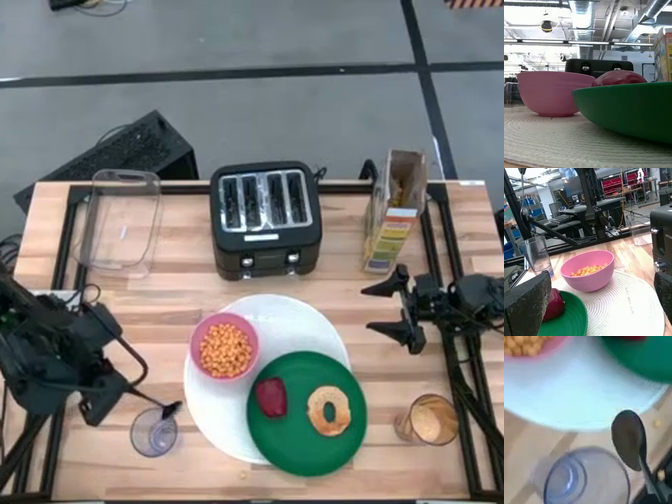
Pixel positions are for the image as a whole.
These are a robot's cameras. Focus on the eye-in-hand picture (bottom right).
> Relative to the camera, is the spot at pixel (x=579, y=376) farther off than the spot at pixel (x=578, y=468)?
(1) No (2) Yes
2
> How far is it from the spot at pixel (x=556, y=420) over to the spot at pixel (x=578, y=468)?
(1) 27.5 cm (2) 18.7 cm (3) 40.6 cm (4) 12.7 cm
4
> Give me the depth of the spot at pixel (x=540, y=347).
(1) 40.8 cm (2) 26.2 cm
1
